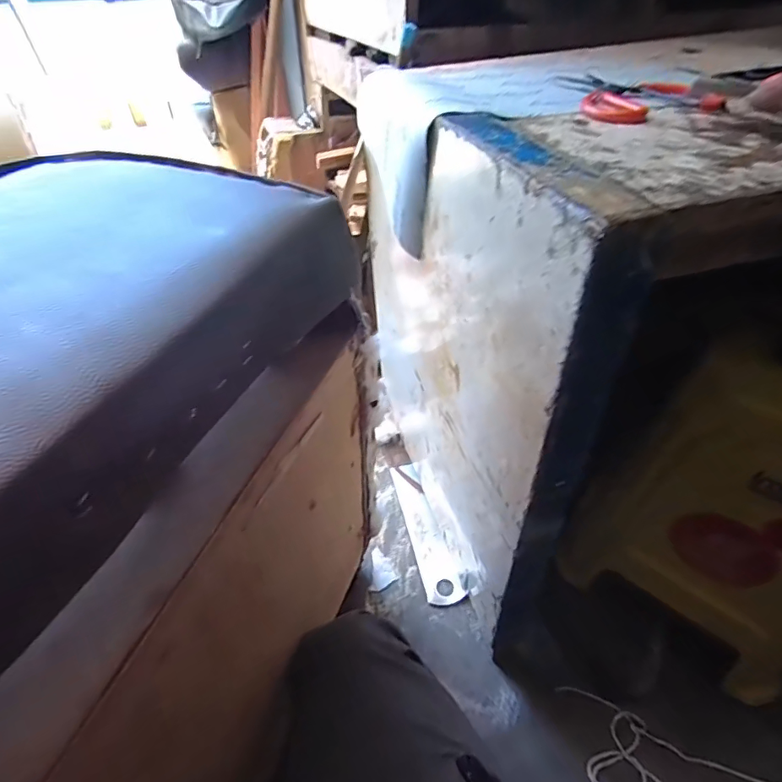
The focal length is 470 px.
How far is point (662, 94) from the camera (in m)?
0.507
